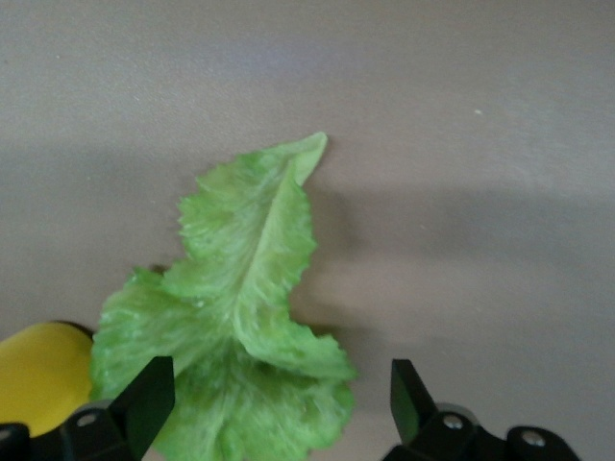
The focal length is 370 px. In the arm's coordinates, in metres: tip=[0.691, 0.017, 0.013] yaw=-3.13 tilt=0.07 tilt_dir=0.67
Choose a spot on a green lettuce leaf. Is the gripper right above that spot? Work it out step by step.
Green lettuce leaf: pixel (263, 393)
Where the gripper would land: (285, 367)
Gap right in the image ≈ -0.012 m
Gap up in the image ≈ -0.018 m
Image right, in the arm's axes = (cos(yaw), sin(yaw)) = (cos(-3.13), sin(-3.13)) = (-1.000, -0.012)
Image up, in the arm's axes = (-sin(yaw), cos(yaw)) = (0.012, -1.000)
Move = gap right × image right + gap up × image up = -0.012 × (-1.000, -0.012) + (-0.018) × (0.012, -1.000) = (0.012, 0.018) m
Target = tip + move = (0.691, 0.017) + (0.012, 0.018) = (0.703, 0.035) m
Distance to move = √(0.012² + 0.018²) = 0.022 m
Lined up (within 0.02 m)? 0.022 ≥ 0.02, so no
